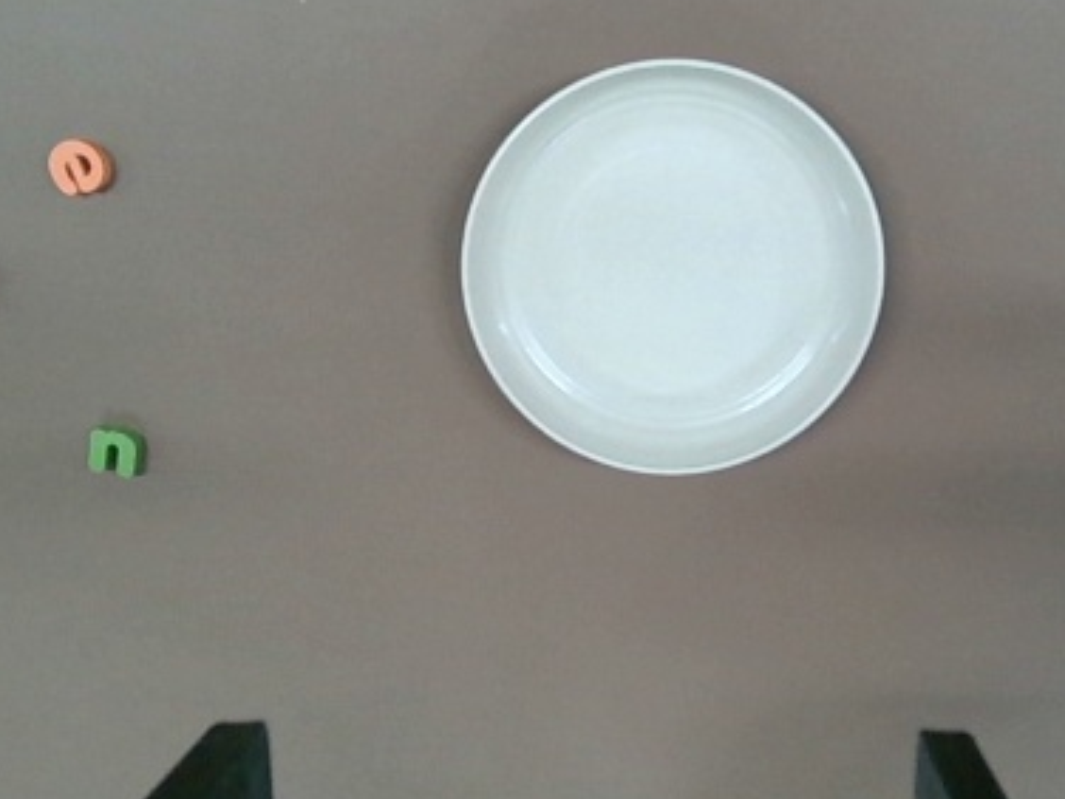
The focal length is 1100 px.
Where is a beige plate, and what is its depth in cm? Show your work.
Location: (669, 267)
Opposite edges: (460, 267), (885, 267)
Apparent size = 885 − 460 = 425 px
Physical size ≈ 20.0 cm
Distance = focal length × physical size ÷ apparent size = 1100 × 20.0 ÷ 425 = 51.8 cm
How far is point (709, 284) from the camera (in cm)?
53.7
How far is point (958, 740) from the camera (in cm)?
13.8
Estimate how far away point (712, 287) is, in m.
0.538
